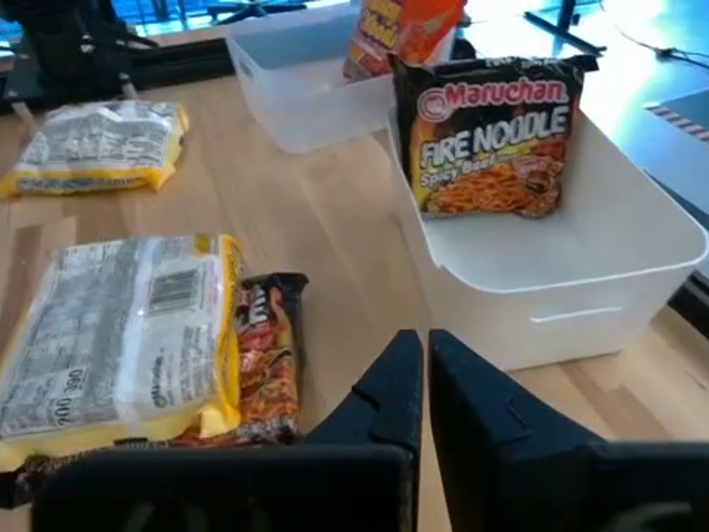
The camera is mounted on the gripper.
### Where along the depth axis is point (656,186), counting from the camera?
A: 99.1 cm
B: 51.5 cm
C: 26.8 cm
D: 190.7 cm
C

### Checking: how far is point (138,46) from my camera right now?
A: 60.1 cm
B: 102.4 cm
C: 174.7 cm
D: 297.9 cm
A

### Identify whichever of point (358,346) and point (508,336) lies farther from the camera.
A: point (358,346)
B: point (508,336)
A

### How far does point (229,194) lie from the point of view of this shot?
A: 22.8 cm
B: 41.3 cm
B

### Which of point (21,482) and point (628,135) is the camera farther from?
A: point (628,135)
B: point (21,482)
A

